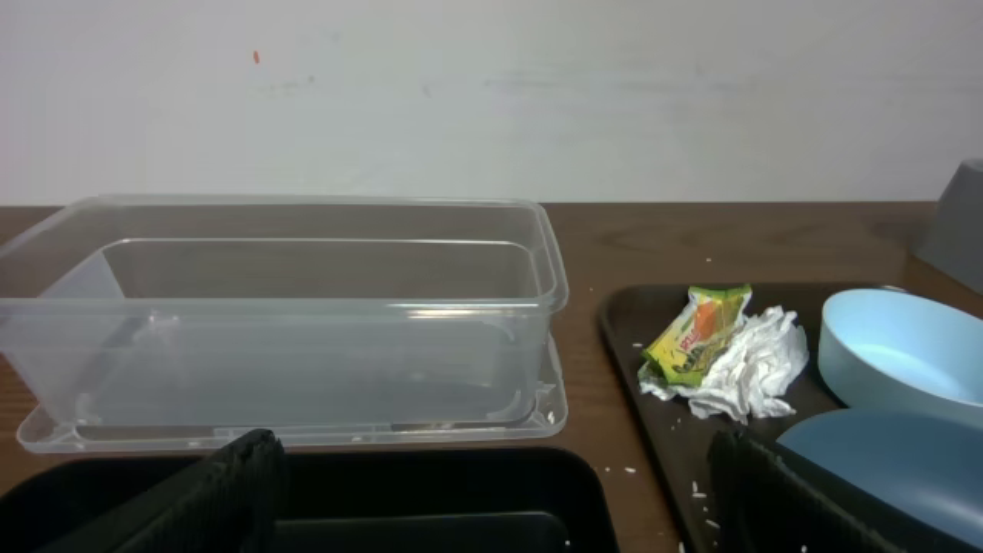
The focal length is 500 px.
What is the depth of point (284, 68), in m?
0.518
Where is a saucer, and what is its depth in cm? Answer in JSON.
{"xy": [906, 346], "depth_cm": 36.6}
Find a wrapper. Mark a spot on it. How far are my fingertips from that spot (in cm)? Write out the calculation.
Where the fingertips would meet: at (489, 453), depth ≈ 9.5 cm
Wrapper: at (699, 329), depth ≈ 36.1 cm
Ahead = object depth - fingertip depth = 36.1 - 9.5 = 26.6 cm
Right of the fingertips ≈ 15.0 cm
Down from the fingertips ≈ 0.4 cm
Total distance = sqrt(ahead^2 + right^2 + down^2) = sqrt(26.6^2 + 15.0^2 + 0.4^2) = 30.5 cm
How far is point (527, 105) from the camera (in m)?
0.556
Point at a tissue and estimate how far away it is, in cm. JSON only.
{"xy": [753, 369], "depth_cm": 32.5}
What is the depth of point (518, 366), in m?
0.288
